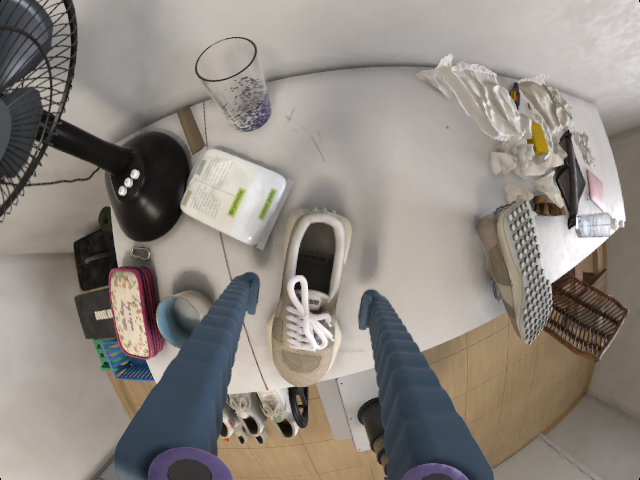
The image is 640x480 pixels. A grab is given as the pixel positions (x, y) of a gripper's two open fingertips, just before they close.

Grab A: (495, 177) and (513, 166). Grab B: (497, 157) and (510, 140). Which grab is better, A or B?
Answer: A

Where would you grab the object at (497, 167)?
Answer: [[491, 145], [513, 178]]

